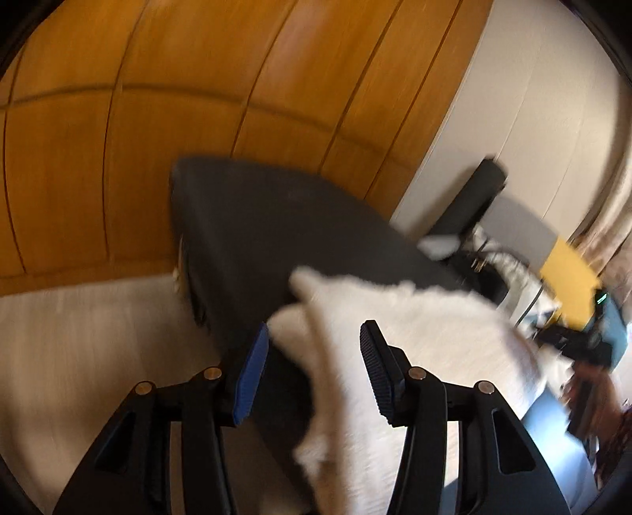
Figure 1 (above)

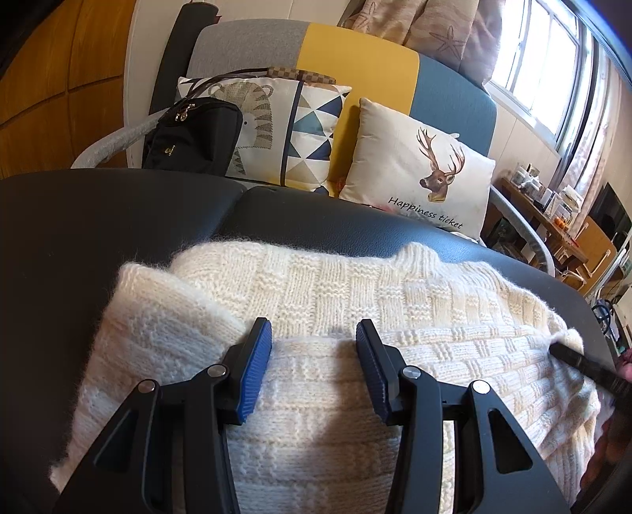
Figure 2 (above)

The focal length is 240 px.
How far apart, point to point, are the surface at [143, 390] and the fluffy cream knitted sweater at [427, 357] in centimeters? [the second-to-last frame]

25.3 cm.

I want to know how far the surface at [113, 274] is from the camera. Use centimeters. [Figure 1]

66.7 cm.

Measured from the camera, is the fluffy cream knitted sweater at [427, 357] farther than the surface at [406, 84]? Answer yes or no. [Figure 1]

No.

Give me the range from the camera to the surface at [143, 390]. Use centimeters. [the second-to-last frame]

6.1 cm.

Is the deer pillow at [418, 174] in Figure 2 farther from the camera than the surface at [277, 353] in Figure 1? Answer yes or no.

Yes.

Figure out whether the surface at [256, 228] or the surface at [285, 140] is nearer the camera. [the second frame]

The surface at [256, 228].

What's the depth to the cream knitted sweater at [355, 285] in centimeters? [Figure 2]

15.8 cm.

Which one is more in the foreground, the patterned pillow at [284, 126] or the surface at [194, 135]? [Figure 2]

The surface at [194, 135].

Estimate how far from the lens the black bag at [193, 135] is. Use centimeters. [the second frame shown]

46.9 cm.

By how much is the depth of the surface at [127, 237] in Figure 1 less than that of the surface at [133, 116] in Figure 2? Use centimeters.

20.1 cm.

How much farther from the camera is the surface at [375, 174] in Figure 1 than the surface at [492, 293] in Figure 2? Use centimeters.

99.7 cm.

